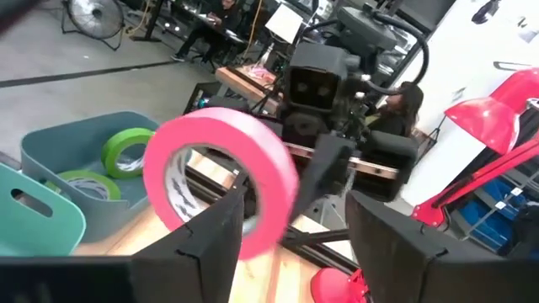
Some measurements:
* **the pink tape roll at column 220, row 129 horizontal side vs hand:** left
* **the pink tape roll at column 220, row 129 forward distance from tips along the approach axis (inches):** 2.8
